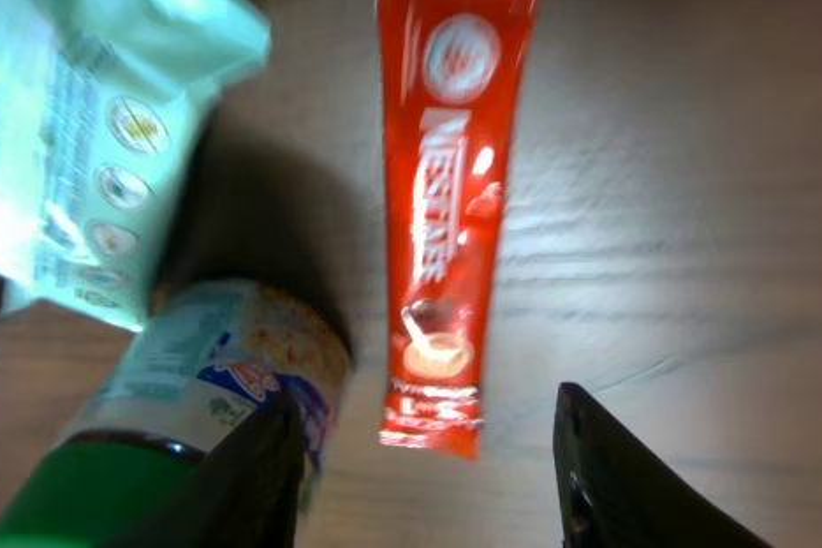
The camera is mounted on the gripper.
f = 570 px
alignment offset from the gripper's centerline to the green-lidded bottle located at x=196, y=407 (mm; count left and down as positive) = +51, +21
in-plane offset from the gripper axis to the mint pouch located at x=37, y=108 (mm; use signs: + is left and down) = +81, -44
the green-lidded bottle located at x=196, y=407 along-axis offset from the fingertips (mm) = 30
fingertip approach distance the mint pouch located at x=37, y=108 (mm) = 47
